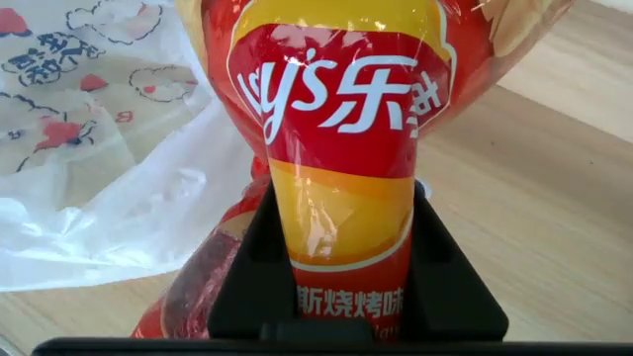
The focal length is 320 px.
The distance between the lens and the surface at (542,322) is 10 in.
The depth of the surface at (52,144) minus the depth of the surface at (277,271) comes out to 9 in.
From the viewpoint of this photo, the surface at (218,112) is 8 in away.
From where the picture was taken, the surface at (193,303) is about 4 in away.
Taking depth into account, the surface at (218,112) and the surface at (193,303) are 6 in apart.
The estimated distance from the surface at (542,322) to the surface at (172,121) is 15 in.
Looking through the camera, the surface at (535,80) is about 16 in away.
Going straight from the surface at (52,144) to the surface at (535,80) covers 21 in.
